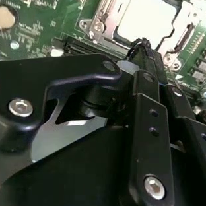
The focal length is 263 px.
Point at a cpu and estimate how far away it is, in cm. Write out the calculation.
Location: (146, 18)
Edges: (126, 10), (170, 32)
Span in the image = √((170 - 126)² + (32 - 10)²) = 49 px
Real span ≈ 4.3 cm
Depth = focal length × real span / span in the image = 263 × 4.3 / 49 = 23.1 cm
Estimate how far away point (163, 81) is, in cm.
13.6
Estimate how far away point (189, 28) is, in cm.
23.1
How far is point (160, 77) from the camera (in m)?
0.138
